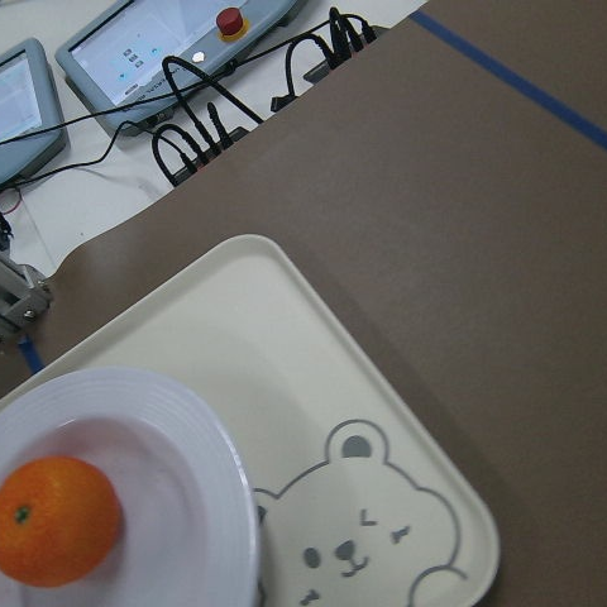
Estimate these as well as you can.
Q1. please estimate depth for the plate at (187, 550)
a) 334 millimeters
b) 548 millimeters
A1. a

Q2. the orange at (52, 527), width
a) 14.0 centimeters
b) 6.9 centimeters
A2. b

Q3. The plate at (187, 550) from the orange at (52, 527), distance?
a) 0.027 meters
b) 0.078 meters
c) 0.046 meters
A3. b

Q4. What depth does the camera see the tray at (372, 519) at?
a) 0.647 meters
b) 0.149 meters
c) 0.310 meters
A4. c

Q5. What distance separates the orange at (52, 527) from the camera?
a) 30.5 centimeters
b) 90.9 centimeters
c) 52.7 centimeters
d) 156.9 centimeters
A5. a

